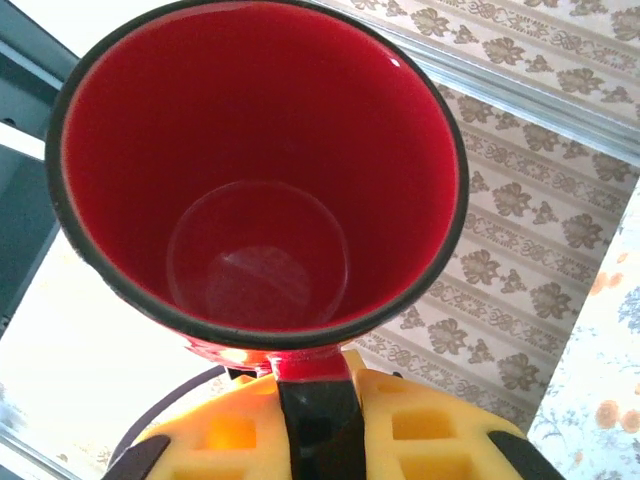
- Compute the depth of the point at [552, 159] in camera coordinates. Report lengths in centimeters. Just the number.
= 73.2
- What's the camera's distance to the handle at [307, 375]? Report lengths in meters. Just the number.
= 0.076
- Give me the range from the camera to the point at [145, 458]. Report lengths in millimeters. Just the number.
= 57
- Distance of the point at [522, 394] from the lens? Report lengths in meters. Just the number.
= 0.688
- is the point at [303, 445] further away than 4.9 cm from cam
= yes
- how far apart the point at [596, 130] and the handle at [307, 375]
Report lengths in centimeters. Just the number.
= 84.0
